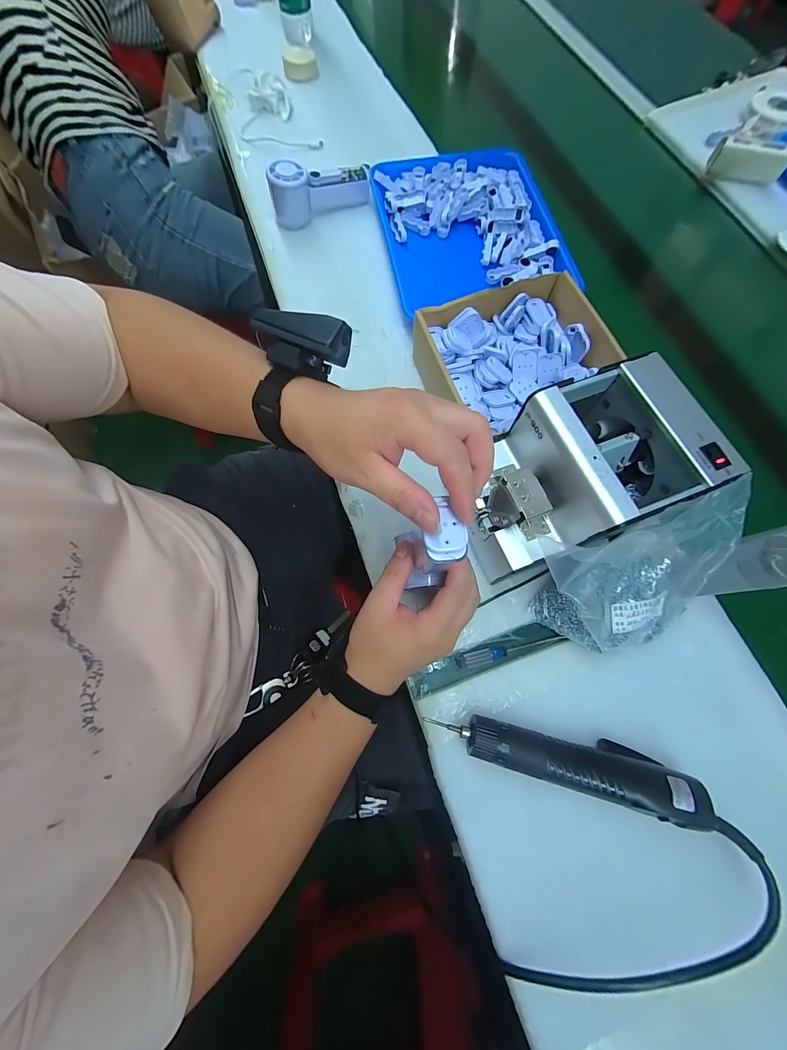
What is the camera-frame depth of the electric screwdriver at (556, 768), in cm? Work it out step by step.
Edge pixels: (425, 719), (716, 816)
Real size across the view ≈ 27.4 cm
Apparent size = √((716 − 425)² + (816 − 719)²) = 307 px
Focal length ≈ 340 px
Distance = focal length × real size / apparent size = 340 × 27.4 / 307 = 30.3 cm
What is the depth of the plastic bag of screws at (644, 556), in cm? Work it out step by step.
Edge pixels: (531, 608), (745, 520)
Real size across the view ≈ 20.5 cm
Apparent size = √((745 − 531)² + (608 − 520)²) = 231 px
Distance = focal length × real size / apparent size = 340 × 20.5 / 231 = 30.2 cm
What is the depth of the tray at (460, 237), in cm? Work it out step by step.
Edge pixels: (387, 251), (553, 221)
Real size across the view ≈ 25.9 cm
Apparent size = √((553 − 387)² + (251 − 221)²) = 169 px
Distance = focal length × real size / apparent size = 340 × 25.9 / 169 = 52.1 cm
